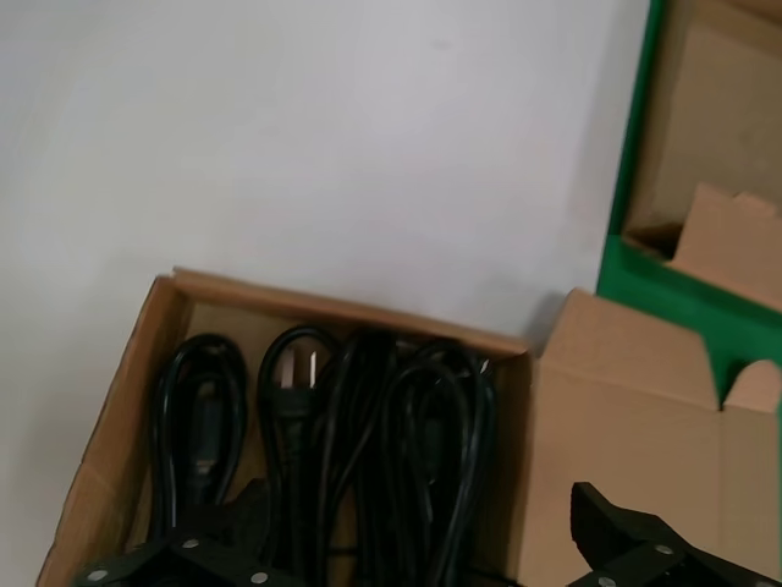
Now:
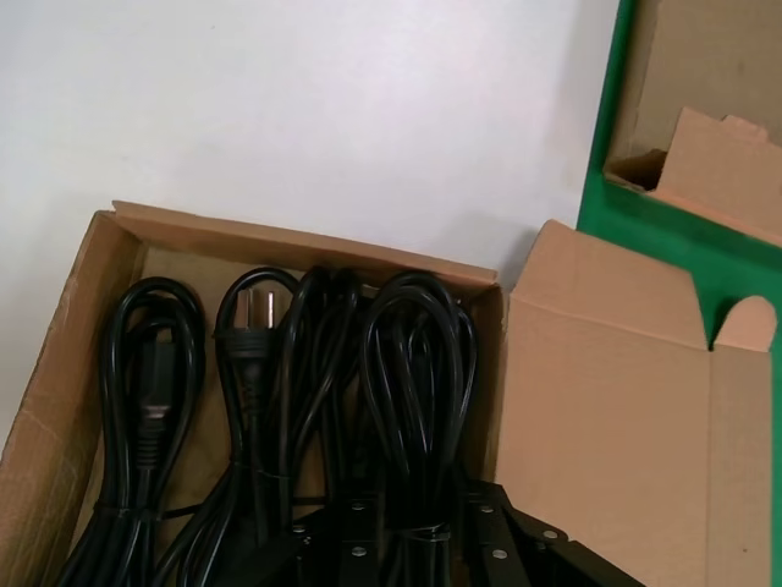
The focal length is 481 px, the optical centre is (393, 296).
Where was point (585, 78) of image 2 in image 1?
[605, 148]
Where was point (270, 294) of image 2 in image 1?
[313, 355]
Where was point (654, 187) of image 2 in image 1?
[671, 258]
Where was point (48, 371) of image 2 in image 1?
[107, 427]
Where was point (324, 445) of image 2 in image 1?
[358, 499]
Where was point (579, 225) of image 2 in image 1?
[599, 287]
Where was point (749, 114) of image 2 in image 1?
[756, 183]
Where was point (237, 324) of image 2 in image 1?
[282, 384]
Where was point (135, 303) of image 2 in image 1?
[185, 359]
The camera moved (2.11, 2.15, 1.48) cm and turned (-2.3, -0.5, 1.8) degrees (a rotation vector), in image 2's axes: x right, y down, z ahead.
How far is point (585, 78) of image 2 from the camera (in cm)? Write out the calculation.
In image 1: (605, 148)
Lens distortion: small
Corrected for the turn = (605, 148) rotated by (2.3, 0.5, -1.8) degrees = (608, 119)
Parallax in y = 119 − 78 = 41 px
Pixels from centre = 119 − 296 = -177 px
Depth = (focal length × move down − pixels from centre × move ahead) ÷ parallax = (481 × 2.15 − (-177) × 1.48) ÷ 41 = (1034.15 − (-261.96)) ÷ 41 = 1296.11 ÷ 41 = 31.6 cm
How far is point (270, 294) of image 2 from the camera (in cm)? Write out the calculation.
In image 1: (313, 355)
Lens distortion: small
Corrected for the turn = (313, 355) rotated by (2.3, 0.5, -1.8) degrees = (319, 338)
Parallax in x = 319 − 270 = 49 px
Pixels from centre = 319 − 393 = -74 px
Depth = (focal length × move right − pixels from centre × move ahead) ÷ parallax = (481 × 2.11 − (-74) × 1.48) ÷ 49 = (1014.91 − (-109.52)) ÷ 49 = 1124.43 ÷ 49 = 22.9 cm
